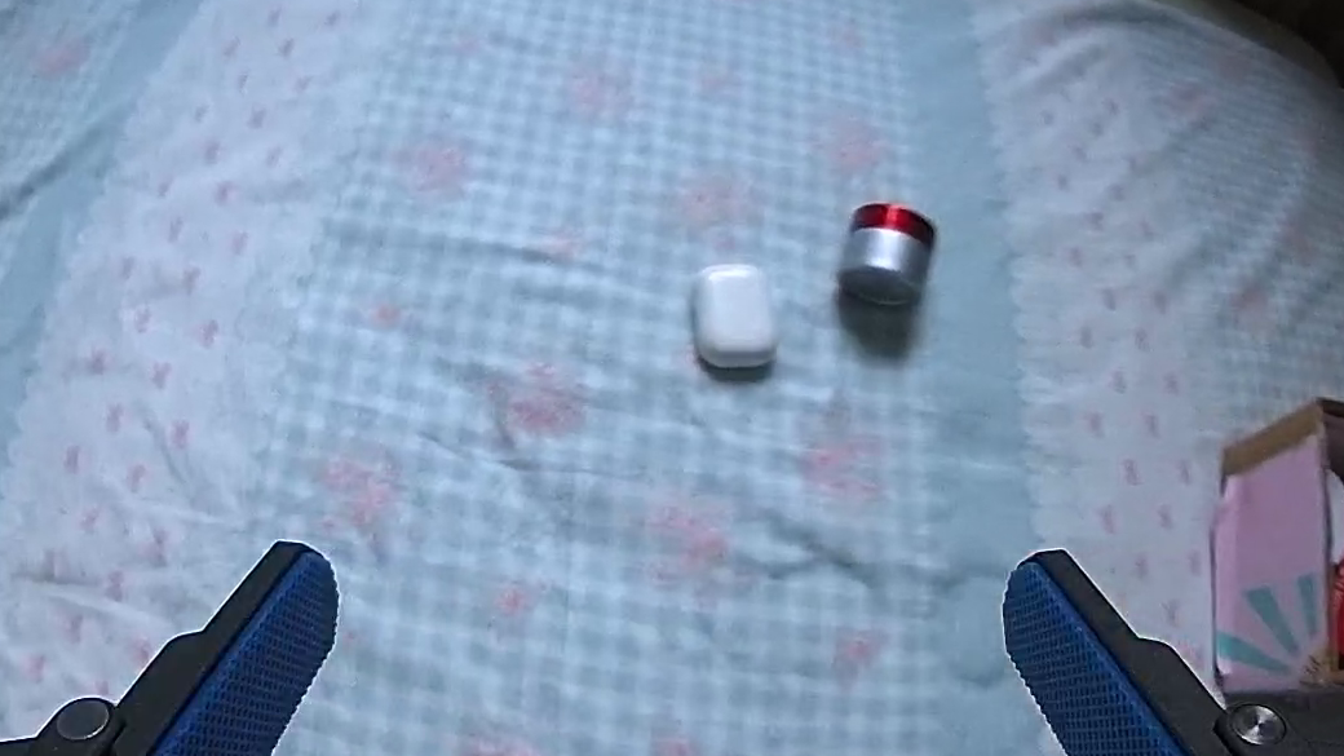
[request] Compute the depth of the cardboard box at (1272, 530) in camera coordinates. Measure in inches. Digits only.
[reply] 14.7
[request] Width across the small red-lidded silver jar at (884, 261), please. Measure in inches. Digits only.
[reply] 1.9
